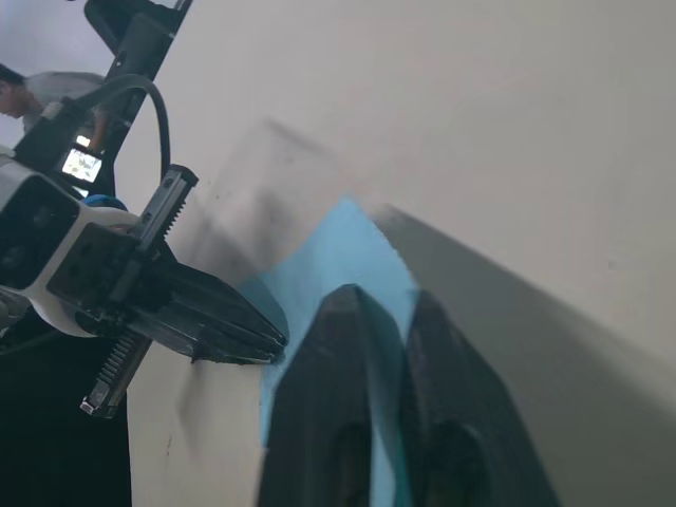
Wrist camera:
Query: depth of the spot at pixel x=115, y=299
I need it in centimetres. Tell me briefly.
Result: Roughly 17.8 cm from the viewpoint.
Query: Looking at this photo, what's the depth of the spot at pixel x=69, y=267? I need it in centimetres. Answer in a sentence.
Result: I'd estimate 18.1 cm.
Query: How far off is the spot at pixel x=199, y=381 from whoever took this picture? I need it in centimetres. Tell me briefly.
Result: Roughly 20.0 cm from the viewpoint.
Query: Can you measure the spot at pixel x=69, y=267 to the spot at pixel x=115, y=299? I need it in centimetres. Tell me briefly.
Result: Estimated: 2.7 cm.
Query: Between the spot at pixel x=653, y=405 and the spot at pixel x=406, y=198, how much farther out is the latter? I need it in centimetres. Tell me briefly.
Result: By about 6.1 cm.
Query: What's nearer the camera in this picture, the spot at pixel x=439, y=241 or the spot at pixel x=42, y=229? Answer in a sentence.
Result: That's the spot at pixel x=439, y=241.
